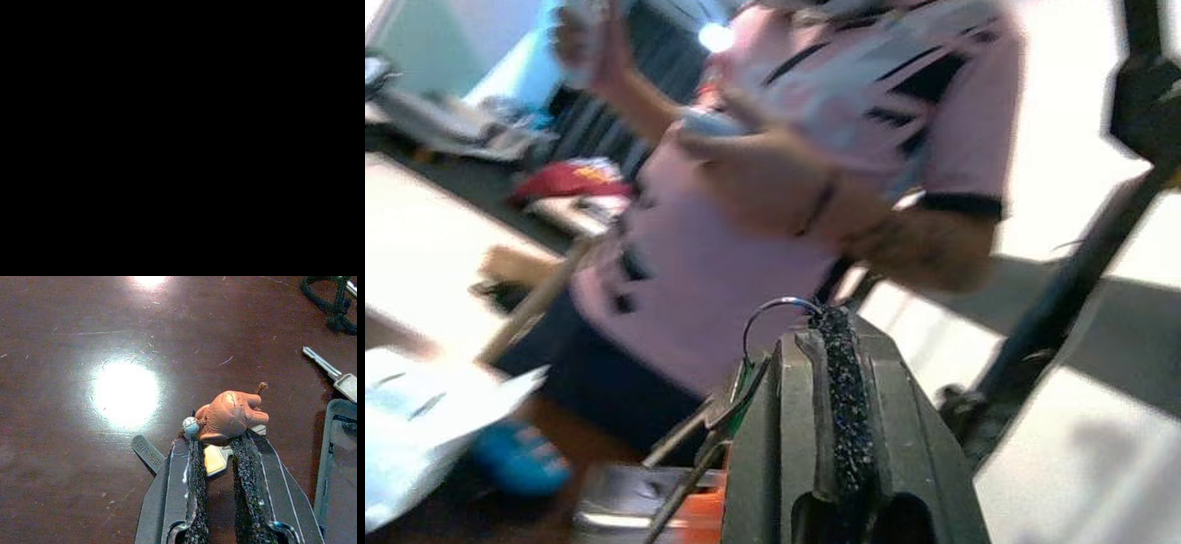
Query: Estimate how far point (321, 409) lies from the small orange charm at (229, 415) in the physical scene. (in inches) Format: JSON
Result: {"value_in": 3.6}
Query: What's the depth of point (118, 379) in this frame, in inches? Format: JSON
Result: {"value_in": 6.0}
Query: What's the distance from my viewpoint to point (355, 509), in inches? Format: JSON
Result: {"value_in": 5.0}
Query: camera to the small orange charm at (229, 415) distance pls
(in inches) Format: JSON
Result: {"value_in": 3.3}
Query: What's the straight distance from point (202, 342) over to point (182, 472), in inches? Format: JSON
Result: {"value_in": 4.1}
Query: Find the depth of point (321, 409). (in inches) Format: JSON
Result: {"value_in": 5.8}
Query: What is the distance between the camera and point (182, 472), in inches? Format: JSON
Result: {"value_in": 3.1}
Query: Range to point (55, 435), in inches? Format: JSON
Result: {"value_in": 5.3}
